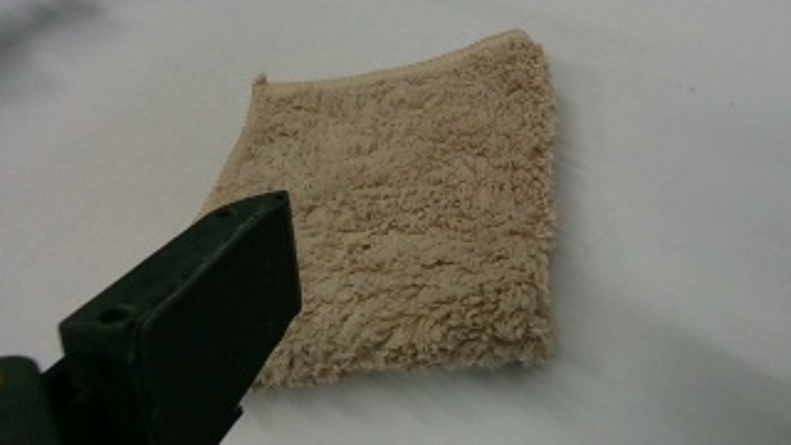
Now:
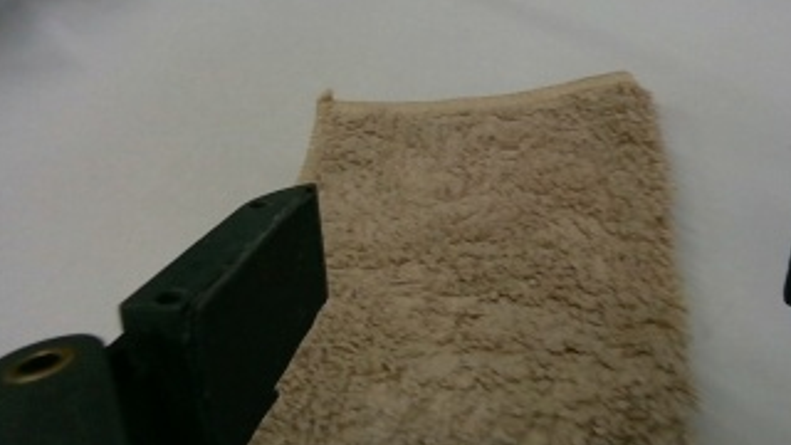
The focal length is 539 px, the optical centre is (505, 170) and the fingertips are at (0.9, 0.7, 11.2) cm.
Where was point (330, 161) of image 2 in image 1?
[260, 134]
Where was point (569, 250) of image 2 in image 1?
[457, 185]
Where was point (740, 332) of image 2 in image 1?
[619, 248]
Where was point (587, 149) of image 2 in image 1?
[481, 99]
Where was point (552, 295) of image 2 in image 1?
[435, 223]
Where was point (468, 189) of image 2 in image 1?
[377, 145]
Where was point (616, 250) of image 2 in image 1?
[498, 181]
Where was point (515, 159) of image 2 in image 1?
[420, 116]
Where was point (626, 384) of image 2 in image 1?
[481, 283]
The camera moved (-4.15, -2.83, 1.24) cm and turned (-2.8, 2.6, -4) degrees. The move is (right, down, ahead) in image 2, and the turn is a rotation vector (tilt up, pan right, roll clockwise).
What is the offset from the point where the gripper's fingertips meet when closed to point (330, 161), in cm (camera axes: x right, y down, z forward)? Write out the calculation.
In image 1: (260, 134)
Lens distortion: small
Corrected for the turn = (260, 134) rotated by (2.8, -2.6, 4) degrees = (233, 88)
Disparity in x = 233 - 330 = -97 px
Pixels from centre = 233 - 505 = -272 px
Depth = (focal length * move right - pixels from centre * move ahead) / disparity = (539 * (-4.15) - (-272) * 1.24) / (-97) = (-2236.85 - (-337.28)) / (-97) = -1899.57 / (-97) = 19.6 cm
Right of the camera = (x - centre x) * depth / focal length = (330 - 505) * 19.6 / 539 = -6.4 cm
Down from the camera = (y - centre y) * depth / focal length = (161 - 170) * 19.6 / 539 = -0.3 cm
From the fingertips = (right, down, depth) - fingertips = (-6.4, -0.3, 19.6) - (0.9, 0.7, 11.2) = (-7.3, -1.0, 8.4) cm
Between the fingers? no
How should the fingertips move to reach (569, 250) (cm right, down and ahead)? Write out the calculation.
In image 1: (457, 185)
Lens distortion: small
Corrected for the turn = (457, 185) rotated by (2.8, -2.6, 4) degrees = (432, 154)
Disparity in x = 432 - 569 = -137 px
Pixels from centre = 432 - 505 = -73 px
Depth = (focal length * move right - pixels from centre * move ahead) / disparity = (539 * (-4.15) - (-73) * 1.24) / (-137) = (-2236.85 - (-90.52)) / (-137) = -2146.33 / (-137) = 15.7 cm
Right of the camera = (x - centre x) * depth / focal length = (569 - 505) * 15.7 / 539 = 1.9 cm
Down from the camera = (y - centre y) * depth / focal length = (250 - 170) * 15.7 / 539 = 2.3 cm
From the fingertips = (right, down, depth) - fingertips = (1.9, 2.3, 15.7) - (0.9, 0.7, 11.2) = (1.0, 1.6, 4.5) cm
Between the fingers? no
